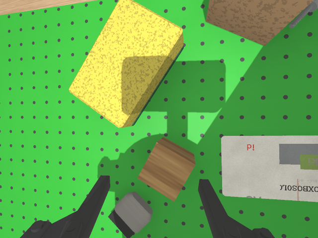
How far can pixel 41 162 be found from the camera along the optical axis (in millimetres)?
176

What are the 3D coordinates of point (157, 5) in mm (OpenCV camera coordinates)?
(-2, -109, 149)

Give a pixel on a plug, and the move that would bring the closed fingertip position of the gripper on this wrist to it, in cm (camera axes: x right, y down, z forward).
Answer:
(131, 214), offset (-2.3, 4.4, 3.6)

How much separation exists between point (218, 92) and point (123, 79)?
8.3 centimetres

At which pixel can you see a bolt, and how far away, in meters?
[304, 12], 0.121 meters

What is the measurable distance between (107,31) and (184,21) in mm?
71

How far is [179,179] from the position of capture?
0.376 feet

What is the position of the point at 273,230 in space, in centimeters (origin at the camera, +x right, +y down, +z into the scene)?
(9.8, 9.6, 13.3)

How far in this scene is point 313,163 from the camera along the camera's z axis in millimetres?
126

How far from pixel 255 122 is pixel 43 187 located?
0.231 m

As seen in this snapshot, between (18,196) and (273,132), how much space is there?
0.279 m

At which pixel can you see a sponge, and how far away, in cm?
(127, 63), 12.2 cm

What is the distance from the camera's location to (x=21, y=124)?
0.181 meters

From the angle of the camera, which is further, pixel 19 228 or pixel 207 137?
pixel 19 228

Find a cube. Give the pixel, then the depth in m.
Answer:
(167, 168), 0.116 m

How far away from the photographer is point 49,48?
172 mm

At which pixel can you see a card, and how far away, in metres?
(270, 167), 0.132 metres

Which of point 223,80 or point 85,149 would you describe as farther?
point 85,149

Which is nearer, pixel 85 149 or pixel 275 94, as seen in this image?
pixel 275 94

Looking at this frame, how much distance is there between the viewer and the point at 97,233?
0.164m

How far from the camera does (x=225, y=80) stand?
0.138 meters

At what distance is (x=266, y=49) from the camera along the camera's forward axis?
13.2 centimetres
